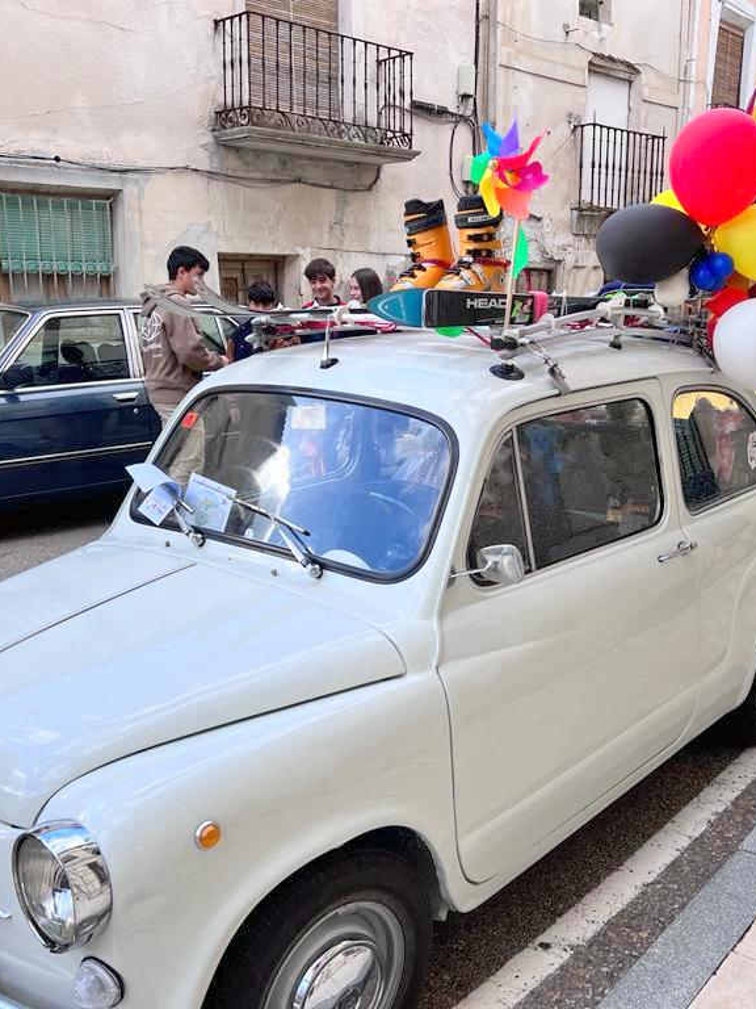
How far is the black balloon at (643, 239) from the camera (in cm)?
372.9
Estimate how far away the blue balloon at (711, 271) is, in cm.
401.2
